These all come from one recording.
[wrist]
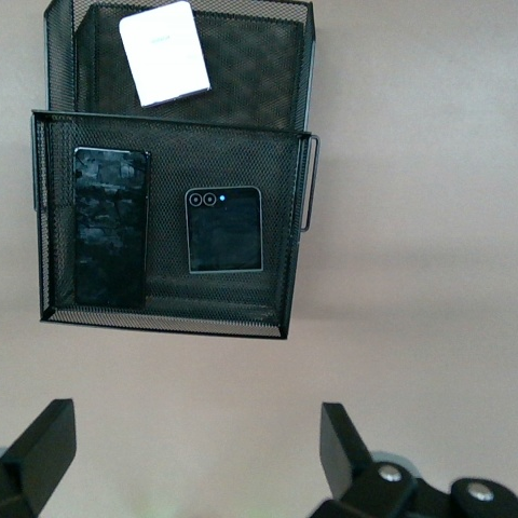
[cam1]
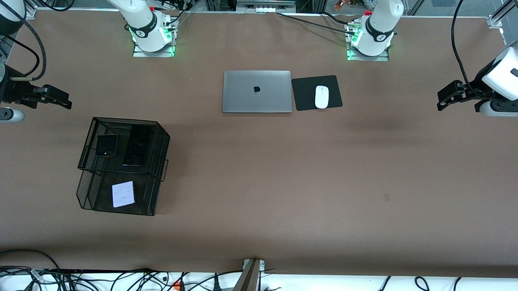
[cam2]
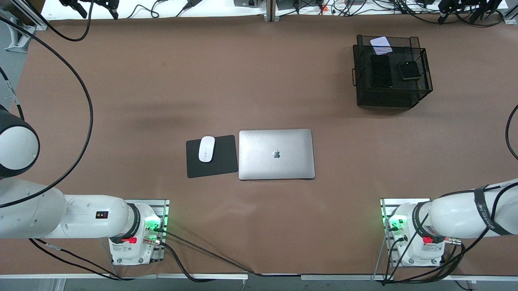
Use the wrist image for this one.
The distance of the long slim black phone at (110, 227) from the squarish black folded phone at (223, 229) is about 4.4 inches.
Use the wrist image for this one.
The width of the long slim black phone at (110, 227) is 2.8 inches.
